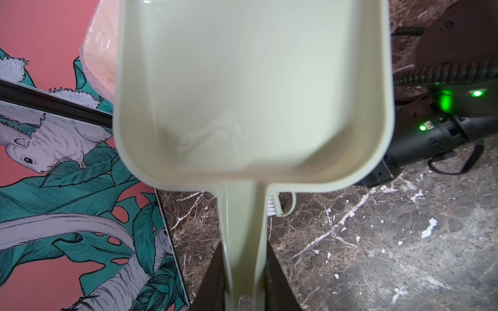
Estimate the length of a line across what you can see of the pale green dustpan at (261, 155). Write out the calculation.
Physical size ≈ 10.6 cm
Edge pixels: (120, 155), (383, 155)
Size in pixels = 383 − 120 = 263 px
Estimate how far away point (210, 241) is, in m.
0.408
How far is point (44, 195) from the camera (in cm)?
34.8
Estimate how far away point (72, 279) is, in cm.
31.6
